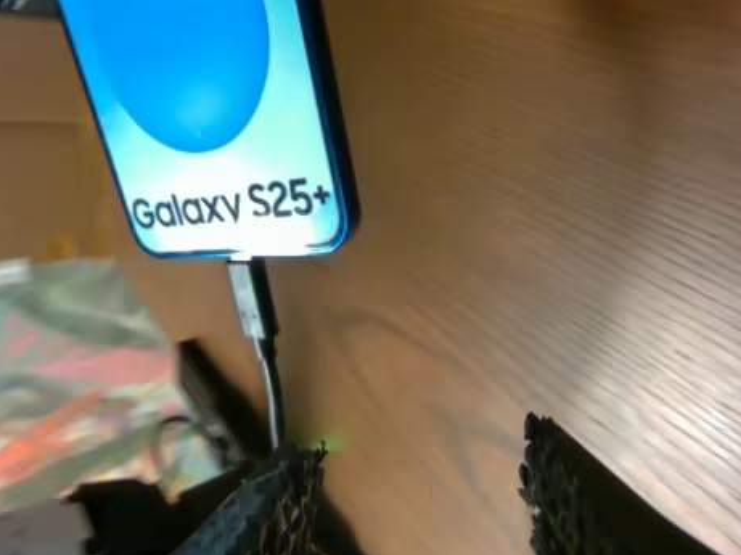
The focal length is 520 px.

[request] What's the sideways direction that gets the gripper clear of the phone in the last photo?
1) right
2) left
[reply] 1
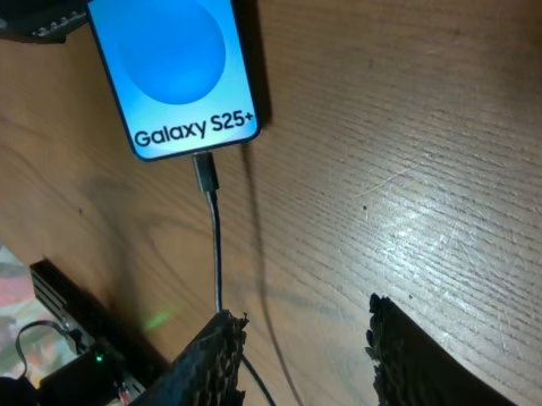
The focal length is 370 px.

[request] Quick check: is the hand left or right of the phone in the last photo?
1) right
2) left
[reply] 1
